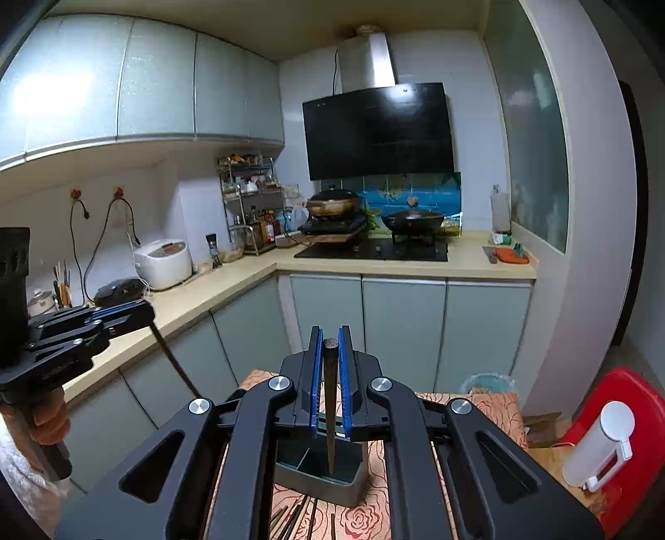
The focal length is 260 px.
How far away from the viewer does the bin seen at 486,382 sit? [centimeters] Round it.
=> 94
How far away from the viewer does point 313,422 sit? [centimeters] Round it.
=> 7
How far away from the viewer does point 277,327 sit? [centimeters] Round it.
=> 129
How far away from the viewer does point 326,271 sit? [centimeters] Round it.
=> 115
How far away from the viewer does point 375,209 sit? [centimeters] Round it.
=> 152
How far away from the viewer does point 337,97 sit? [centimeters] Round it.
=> 124
